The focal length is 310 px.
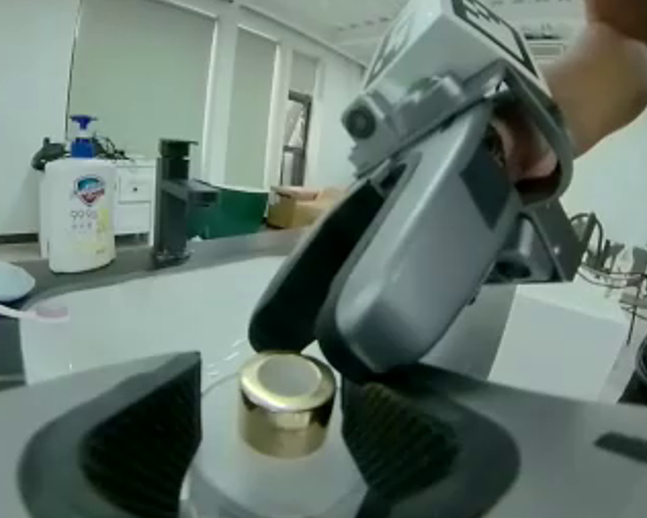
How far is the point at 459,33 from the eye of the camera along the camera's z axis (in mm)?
113

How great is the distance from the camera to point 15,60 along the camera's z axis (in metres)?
1.387

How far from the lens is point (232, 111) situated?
328.2 centimetres

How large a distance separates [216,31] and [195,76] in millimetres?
626

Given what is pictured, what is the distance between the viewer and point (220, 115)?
10.269 ft

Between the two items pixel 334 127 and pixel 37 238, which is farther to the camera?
pixel 334 127

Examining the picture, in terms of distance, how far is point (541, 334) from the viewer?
101.8 centimetres

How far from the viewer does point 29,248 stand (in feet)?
6.111

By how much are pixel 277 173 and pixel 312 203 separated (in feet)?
4.023

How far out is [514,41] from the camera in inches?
5.11

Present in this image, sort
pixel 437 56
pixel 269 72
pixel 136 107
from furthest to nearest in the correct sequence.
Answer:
pixel 269 72, pixel 136 107, pixel 437 56

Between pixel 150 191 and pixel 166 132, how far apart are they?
0.900 m

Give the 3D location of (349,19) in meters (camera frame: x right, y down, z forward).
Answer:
(0.442, -3.073, 3.307)

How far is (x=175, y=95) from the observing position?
8.828 feet

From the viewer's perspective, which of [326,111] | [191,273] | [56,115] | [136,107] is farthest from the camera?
[326,111]

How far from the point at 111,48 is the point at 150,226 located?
1.775 metres

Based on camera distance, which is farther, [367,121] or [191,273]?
[191,273]

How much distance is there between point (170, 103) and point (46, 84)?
1266mm

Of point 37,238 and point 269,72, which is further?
point 269,72

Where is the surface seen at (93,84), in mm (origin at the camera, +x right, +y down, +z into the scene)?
(-2065, -1539, 2019)

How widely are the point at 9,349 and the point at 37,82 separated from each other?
293.7cm

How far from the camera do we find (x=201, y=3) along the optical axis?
8.081 feet

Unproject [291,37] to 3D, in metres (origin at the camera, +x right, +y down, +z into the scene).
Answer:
(-0.348, -2.996, 3.522)
